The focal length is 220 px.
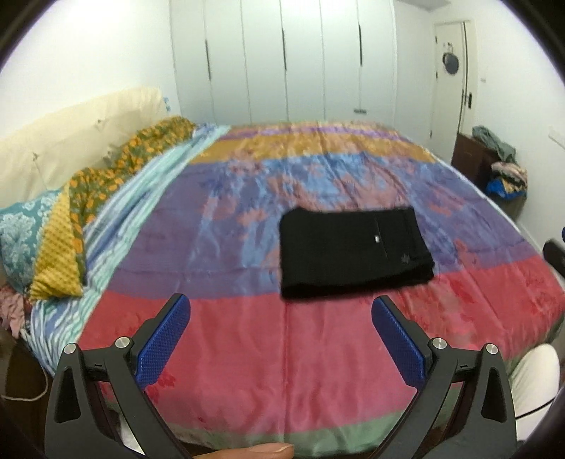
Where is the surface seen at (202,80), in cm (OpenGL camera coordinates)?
(-81.3, 160.6, -176.8)

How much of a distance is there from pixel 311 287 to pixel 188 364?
0.792 feet

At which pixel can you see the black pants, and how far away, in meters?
(353,249), 0.406 meters

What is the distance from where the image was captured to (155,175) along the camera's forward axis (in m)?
0.76

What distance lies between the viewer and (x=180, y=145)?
1009 millimetres

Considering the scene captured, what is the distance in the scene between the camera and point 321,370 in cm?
25.9

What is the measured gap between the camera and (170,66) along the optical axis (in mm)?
1544

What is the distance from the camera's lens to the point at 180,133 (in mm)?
1174

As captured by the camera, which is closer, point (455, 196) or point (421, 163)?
point (455, 196)

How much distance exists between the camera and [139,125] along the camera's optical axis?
3.473ft

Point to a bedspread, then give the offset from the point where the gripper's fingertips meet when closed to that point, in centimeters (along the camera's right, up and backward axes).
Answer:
[226,353], offset (-8.2, -15.0, -16.2)

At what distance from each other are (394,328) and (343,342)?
25.0 centimetres

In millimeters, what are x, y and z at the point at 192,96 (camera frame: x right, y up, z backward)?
(-934, 1477, -1876)

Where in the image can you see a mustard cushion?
[58, 268]

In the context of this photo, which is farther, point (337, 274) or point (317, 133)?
point (317, 133)

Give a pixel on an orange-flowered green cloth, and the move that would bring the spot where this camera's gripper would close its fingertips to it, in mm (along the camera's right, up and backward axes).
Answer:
[116, 173], offset (-719, 299, -607)

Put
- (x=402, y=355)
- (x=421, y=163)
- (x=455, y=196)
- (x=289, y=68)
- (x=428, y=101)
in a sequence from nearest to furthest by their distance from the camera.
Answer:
(x=402, y=355) < (x=455, y=196) < (x=421, y=163) < (x=289, y=68) < (x=428, y=101)

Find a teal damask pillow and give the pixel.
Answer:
[17,239]

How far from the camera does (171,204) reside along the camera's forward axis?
641 mm

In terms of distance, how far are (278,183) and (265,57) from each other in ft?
6.05

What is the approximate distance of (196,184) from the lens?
0.73m

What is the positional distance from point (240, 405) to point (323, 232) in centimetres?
35.9
